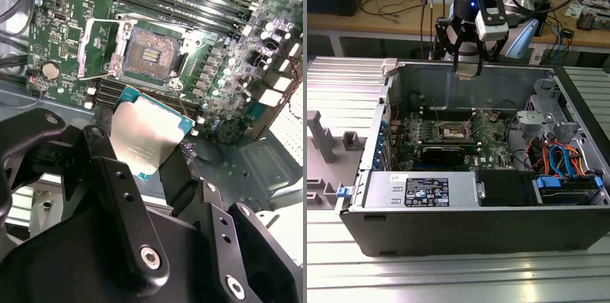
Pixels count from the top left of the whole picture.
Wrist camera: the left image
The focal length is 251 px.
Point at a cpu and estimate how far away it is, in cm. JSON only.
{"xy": [147, 132], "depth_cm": 14.3}
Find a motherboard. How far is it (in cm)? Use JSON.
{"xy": [226, 82], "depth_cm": 31.3}
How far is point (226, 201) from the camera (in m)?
0.270
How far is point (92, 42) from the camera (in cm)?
29.0
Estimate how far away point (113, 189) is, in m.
0.078
